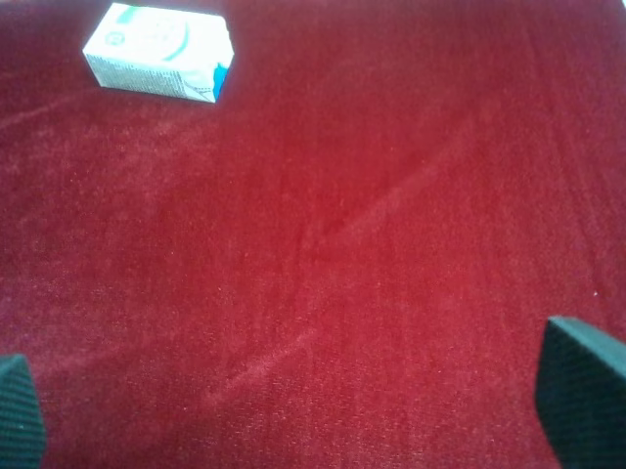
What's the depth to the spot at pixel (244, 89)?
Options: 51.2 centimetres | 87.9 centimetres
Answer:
51.2 centimetres
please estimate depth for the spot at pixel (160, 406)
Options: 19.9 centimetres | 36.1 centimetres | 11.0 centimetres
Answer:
36.1 centimetres
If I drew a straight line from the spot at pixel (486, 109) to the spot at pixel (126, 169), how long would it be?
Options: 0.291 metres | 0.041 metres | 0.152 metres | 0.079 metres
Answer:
0.291 metres
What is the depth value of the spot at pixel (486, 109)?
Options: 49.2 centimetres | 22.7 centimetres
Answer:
49.2 centimetres
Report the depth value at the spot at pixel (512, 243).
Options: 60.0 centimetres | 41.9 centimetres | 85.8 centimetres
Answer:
41.9 centimetres
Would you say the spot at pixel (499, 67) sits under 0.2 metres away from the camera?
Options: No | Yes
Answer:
No
